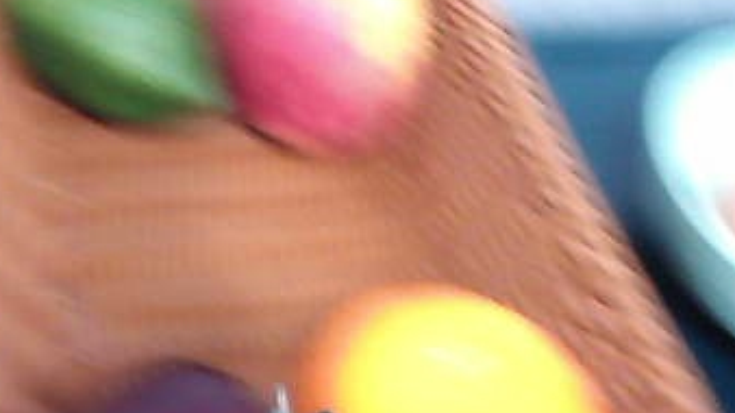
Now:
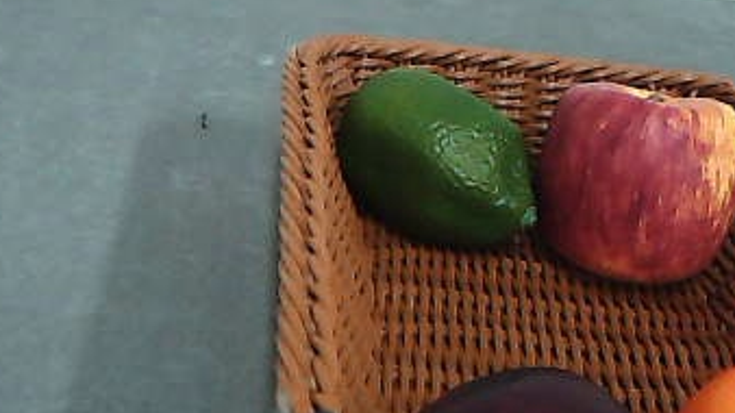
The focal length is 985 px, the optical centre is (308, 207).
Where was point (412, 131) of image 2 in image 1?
[79, 27]
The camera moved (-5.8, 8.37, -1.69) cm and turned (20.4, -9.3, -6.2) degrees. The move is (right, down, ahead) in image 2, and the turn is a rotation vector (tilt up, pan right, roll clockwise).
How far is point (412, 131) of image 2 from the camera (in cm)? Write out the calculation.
Same point in image 1: (79, 27)
Lens distortion: small
Without the rotation = (79, 27) rotated by (-20.4, 9.3, 6.2) degrees = (246, 367)
Shift in y = 367 - 131 = 236 px
Pixels from centre = 367 - 207 = 160 px
Depth = (focal length * move down - pixels from centre * move ahead) / shift = (985 * 8.37 - 160 * (-1.69)) / 236 = (8244.45 - (-270.4)) / 236 = 8514.85 / 236 = 36.1 cm
